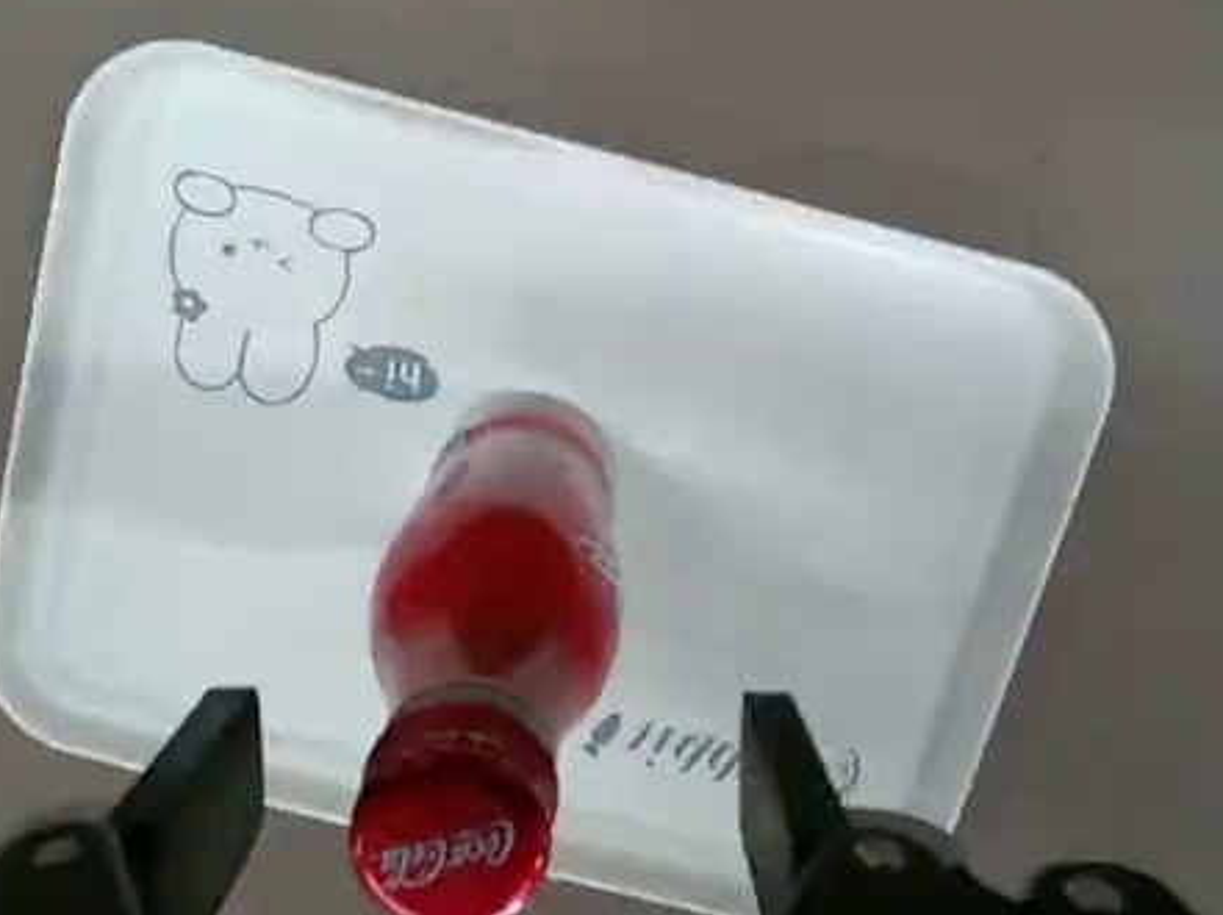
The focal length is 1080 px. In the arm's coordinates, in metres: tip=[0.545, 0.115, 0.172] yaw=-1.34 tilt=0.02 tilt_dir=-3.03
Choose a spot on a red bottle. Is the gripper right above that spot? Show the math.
Red bottle: pixel (497, 583)
Going straight down, the gripper lands at: (505, 727)
Error right in the picture ≈ -0.004 m
Error up in the picture ≈ 0.008 m
Picture right, in the arm's axes = (cos(yaw), sin(yaw)) = (cos(-1.34), sin(-1.34)) = (0.229, -0.973)
Picture up, in the arm's axes = (-sin(yaw), cos(yaw)) = (0.973, 0.229)
Move = error right * picture right + error up * picture up = -0.004 * (0.229, -0.973) + 0.008 * (0.973, 0.229) = (0.007, 0.006) m
Target = tip + move = (0.545, 0.115) + (0.007, 0.006) = (0.552, 0.121) m
Distance to move = sqrt(0.007^2 + 0.006^2) = 0.009 m
Lined up (within 0.02 m)? 0.009 < 0.02, so yes
